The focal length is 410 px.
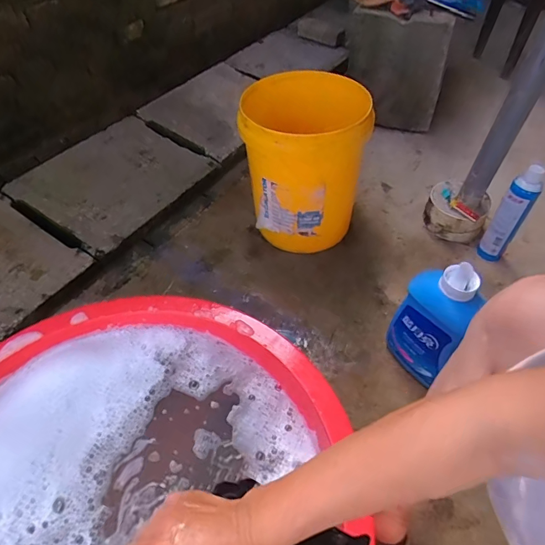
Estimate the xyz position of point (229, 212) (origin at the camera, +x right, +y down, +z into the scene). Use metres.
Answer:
(-0.131, -0.184, 1.251)

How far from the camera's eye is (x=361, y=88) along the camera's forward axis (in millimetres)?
996

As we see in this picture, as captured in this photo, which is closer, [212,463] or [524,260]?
[212,463]

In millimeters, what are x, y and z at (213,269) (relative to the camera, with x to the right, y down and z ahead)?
(-155, -9, 1094)

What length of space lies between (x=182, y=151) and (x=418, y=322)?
0.953 meters

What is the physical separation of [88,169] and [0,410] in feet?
2.558

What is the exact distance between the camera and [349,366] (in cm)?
90.9

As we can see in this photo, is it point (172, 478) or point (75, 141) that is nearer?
point (172, 478)

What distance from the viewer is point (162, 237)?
1.180m

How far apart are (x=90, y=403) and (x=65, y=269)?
433 millimetres

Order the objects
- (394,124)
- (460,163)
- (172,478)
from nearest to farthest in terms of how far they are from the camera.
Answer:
(172,478) → (460,163) → (394,124)

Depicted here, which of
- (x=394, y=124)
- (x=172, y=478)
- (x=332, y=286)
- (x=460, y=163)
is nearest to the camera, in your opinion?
(x=172, y=478)

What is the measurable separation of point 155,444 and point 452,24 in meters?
1.472

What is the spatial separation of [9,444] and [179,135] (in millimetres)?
1059

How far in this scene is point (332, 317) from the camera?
3.208ft

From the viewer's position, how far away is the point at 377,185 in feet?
4.383

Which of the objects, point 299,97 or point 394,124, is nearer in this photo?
point 299,97

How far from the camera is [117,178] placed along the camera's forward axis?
123.9 cm

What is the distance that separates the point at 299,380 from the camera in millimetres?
692

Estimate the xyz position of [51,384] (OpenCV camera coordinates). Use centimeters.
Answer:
(-38.5, 19.5, 73.1)

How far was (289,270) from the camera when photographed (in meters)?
1.084

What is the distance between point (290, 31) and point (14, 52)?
52.57 inches

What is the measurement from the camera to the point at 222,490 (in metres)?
0.428
